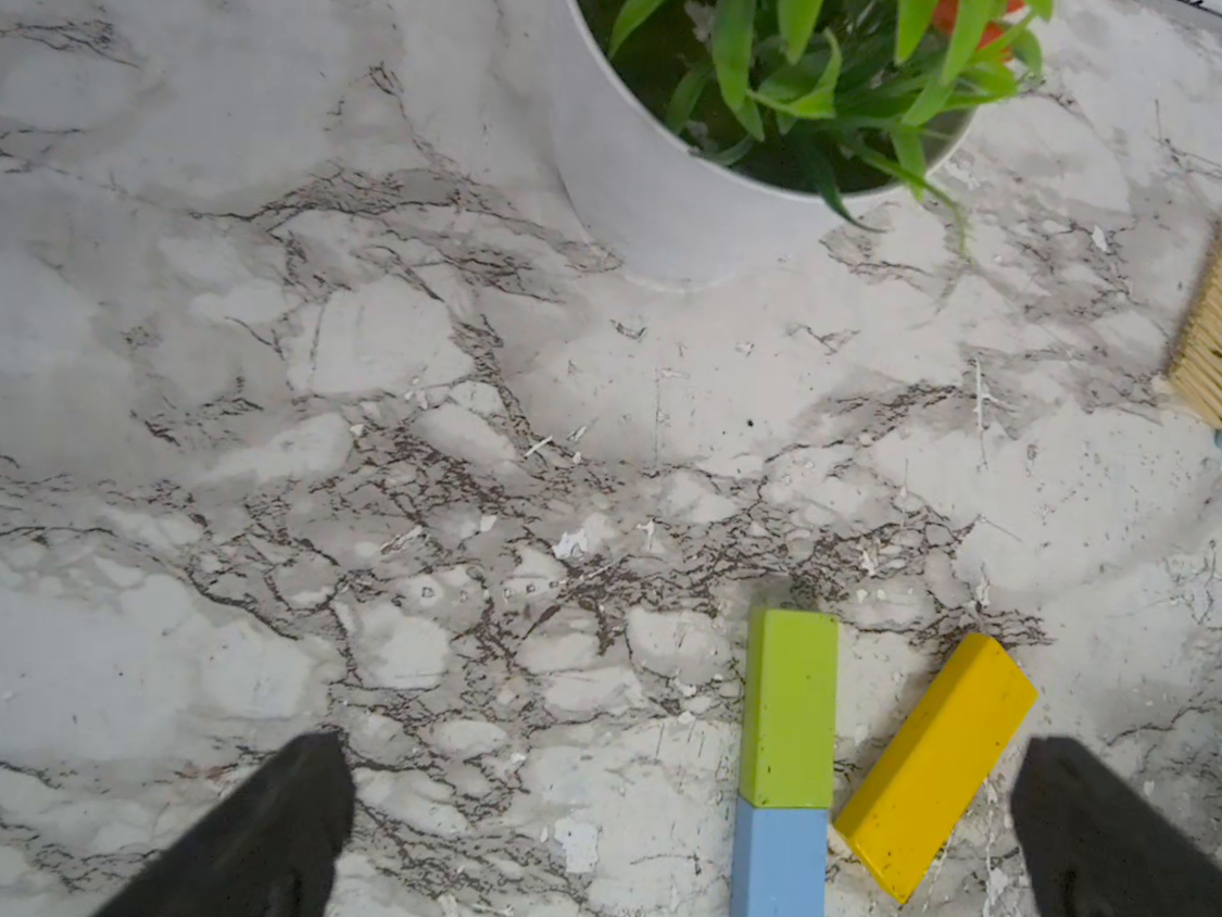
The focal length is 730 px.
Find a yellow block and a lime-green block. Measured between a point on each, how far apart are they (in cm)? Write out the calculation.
Yellow block: pixel (909, 803), depth ≈ 26.4 cm
Lime-green block: pixel (793, 644), depth ≈ 26.3 cm
Offset in the image plane ≈ 6.8 cm
Depth offset = 26.4 - 26.3 = 0.1 cm
Distance = √(offset in the image plane² + depth offset²) = √(6.8² + 0.1²) = 6.8 cm
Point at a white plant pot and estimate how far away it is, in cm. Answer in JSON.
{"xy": [692, 223], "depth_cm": 20.9}
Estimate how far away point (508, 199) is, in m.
0.280
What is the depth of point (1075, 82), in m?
0.390
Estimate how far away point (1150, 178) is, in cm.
39.2
